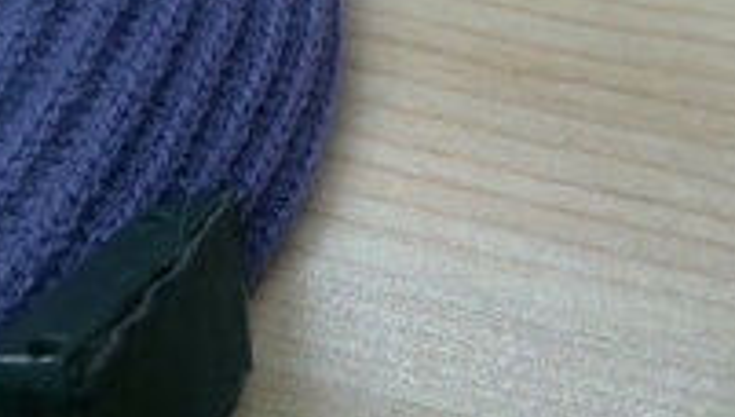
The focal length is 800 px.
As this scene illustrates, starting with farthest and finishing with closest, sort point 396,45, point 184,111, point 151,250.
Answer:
point 396,45 → point 184,111 → point 151,250

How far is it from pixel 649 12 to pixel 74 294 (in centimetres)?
8.9

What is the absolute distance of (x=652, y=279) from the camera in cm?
10.0

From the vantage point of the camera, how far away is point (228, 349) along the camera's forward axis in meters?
0.09

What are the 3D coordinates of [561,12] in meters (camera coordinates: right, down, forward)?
(0.030, -0.030, 0.118)

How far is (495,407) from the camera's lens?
98mm

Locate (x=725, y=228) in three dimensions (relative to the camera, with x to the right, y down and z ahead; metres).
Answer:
(0.048, 0.003, 0.102)

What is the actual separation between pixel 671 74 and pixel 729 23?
13mm

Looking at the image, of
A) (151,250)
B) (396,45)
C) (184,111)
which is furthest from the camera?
(396,45)

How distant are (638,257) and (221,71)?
61 mm

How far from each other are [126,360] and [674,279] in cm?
6.8

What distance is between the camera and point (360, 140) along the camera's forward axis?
0.12 m

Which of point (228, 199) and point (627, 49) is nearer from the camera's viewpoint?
point (228, 199)

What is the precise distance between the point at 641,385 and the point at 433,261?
3.1 cm

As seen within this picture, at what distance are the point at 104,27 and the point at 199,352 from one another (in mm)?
47

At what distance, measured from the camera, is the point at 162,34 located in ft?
0.35

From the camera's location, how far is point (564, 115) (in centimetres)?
11.1

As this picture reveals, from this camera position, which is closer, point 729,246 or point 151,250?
point 151,250

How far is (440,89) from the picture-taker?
0.12 metres

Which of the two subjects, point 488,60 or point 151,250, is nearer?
point 151,250

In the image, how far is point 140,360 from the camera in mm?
69

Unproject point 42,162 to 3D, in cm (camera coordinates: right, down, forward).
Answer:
(-3.3, -0.5, 8.8)

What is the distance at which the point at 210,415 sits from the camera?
8.2 centimetres
